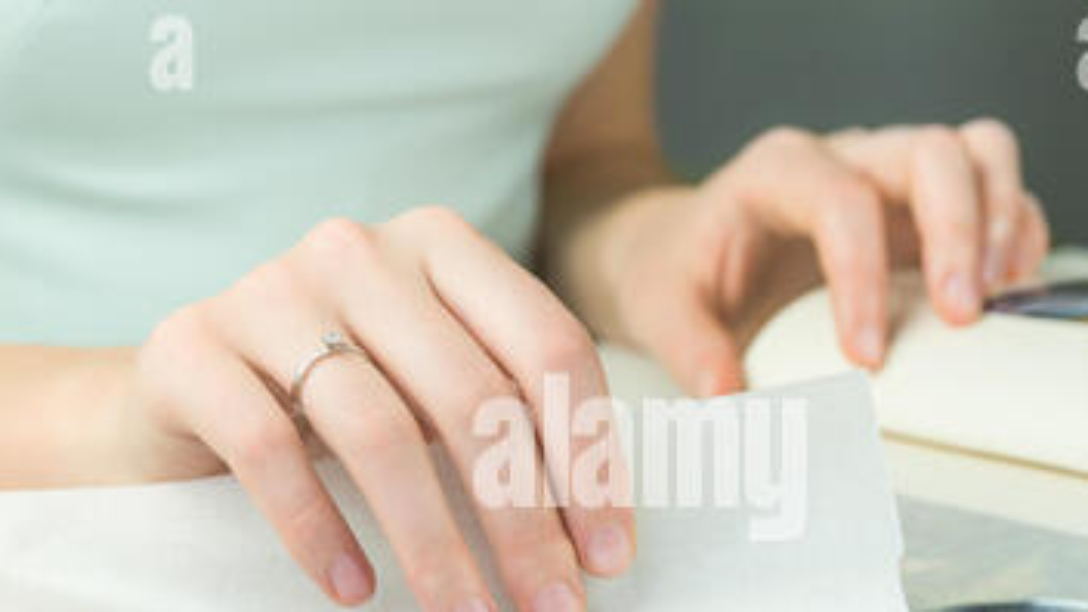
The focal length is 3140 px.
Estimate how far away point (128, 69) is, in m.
1.01
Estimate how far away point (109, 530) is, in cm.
72.7
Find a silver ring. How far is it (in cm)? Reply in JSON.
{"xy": [316, 360], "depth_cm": 71.5}
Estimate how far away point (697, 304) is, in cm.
102.8
